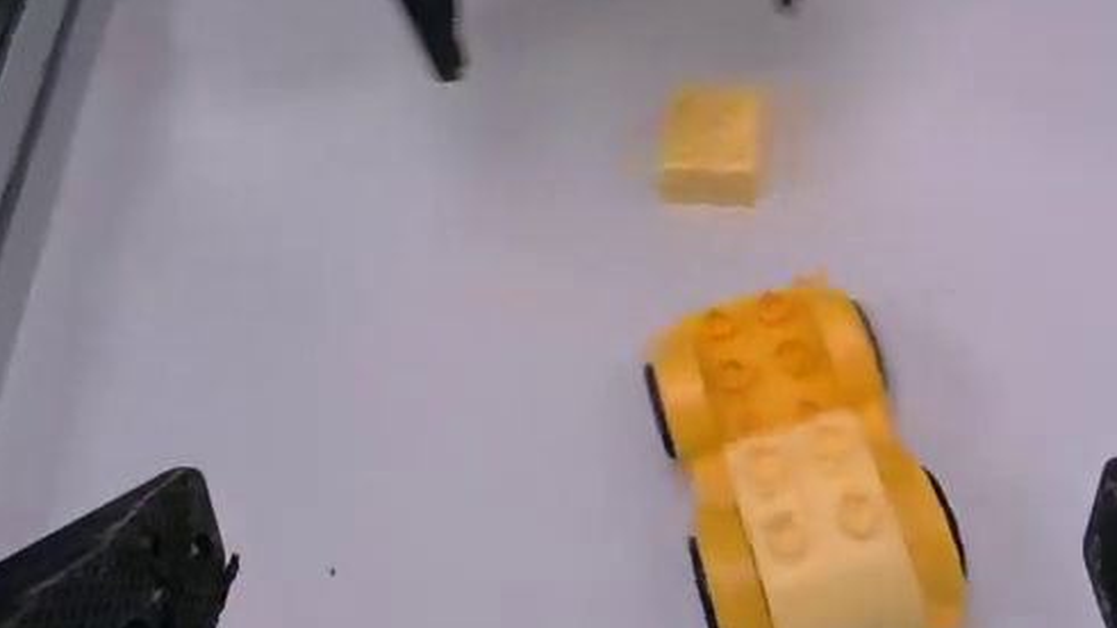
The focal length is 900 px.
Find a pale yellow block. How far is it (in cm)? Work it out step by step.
Position in the image: (831, 554)
Opposite edges: (756, 563), (896, 524)
Apparent size = √((896 − 756)² + (563 − 524)²) = 145 px
Real size ≈ 3.1 cm
Depth = focal length × real size ÷ apparent size = 900 × 3.1 ÷ 145 = 19.2 cm
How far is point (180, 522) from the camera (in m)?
0.09
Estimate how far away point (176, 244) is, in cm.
32.4
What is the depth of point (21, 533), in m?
0.27
